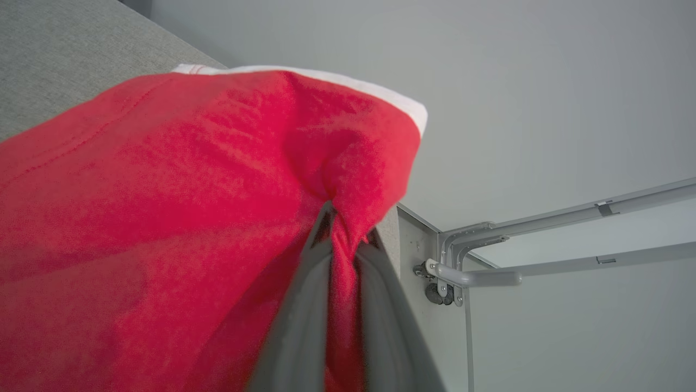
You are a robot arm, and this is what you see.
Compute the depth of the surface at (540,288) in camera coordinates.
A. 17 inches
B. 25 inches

B. 25 inches

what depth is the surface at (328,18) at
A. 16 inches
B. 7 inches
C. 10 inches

A. 16 inches

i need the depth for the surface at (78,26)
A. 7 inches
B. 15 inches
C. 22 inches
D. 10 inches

A. 7 inches

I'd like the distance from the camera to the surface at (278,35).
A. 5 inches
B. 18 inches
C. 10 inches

B. 18 inches

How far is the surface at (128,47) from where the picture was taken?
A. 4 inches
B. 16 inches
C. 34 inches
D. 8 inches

D. 8 inches

